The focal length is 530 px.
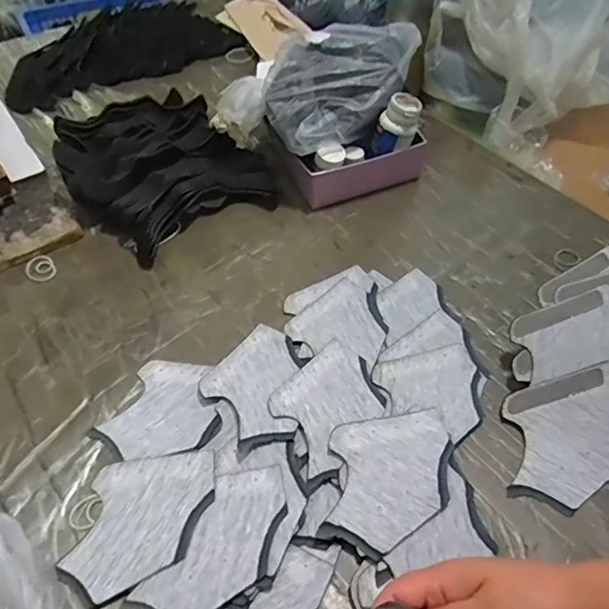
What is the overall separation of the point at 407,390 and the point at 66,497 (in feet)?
1.056

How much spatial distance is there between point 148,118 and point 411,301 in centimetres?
45.7

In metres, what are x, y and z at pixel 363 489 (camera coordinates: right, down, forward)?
(0.051, 0.156, 0.450)

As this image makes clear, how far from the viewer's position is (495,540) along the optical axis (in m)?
0.433

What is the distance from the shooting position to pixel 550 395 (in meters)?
0.494

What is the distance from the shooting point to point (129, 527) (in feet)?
1.441

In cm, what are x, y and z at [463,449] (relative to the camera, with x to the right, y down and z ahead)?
(14.6, 13.3, 48.3)

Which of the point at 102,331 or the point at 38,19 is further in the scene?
the point at 38,19

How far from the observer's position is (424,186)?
72.0 cm

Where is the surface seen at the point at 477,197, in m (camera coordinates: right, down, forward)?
(0.232, -0.144, 0.706)

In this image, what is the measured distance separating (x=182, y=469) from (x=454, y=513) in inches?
9.15

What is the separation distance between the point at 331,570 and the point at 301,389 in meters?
0.161

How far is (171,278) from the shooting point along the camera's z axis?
0.635 metres

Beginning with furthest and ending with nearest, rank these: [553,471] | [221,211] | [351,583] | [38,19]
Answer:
[38,19] → [221,211] → [553,471] → [351,583]

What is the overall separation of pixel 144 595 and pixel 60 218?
46.9 cm

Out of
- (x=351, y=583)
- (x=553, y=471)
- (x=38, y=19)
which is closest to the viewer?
(x=351, y=583)

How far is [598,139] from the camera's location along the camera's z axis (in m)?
0.859

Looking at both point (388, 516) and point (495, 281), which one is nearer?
point (388, 516)

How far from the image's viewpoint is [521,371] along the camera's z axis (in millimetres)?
511

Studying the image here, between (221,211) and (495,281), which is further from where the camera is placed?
(221,211)

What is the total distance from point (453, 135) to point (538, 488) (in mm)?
521

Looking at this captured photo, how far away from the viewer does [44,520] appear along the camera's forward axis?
45.1cm

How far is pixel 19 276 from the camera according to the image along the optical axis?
0.632 meters
